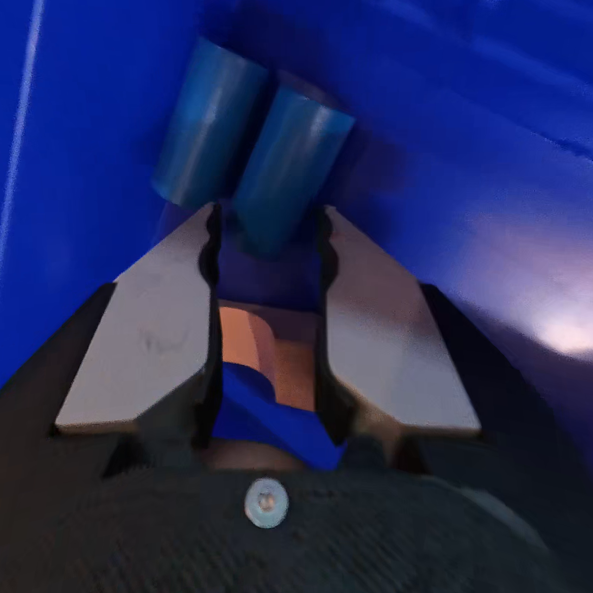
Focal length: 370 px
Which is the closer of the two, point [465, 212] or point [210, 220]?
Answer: Point [210, 220].
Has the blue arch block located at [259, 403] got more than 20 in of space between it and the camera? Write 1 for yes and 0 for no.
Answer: 0
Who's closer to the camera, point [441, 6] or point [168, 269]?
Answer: Point [441, 6].
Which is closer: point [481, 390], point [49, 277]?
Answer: Point [481, 390].
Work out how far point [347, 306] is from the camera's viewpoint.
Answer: ~3.5 in.
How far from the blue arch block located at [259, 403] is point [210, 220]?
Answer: ~4.7 in.
